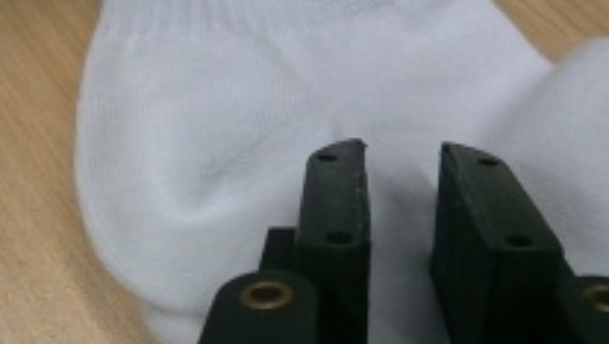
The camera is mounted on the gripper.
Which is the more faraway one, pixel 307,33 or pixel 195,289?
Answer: Pixel 307,33.
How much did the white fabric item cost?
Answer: Can't tell from the photo.
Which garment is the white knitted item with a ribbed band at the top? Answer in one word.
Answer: Sock
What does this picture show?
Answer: A black two-jawed gripper is positioned over white sock fabric lying on a wood-grain surface.
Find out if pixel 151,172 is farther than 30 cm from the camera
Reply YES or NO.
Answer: NO.
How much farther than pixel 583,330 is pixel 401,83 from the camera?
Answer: 5.4 cm.
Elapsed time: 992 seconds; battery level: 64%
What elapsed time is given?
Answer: 992 seconds
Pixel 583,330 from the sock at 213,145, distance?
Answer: 6.4 cm.
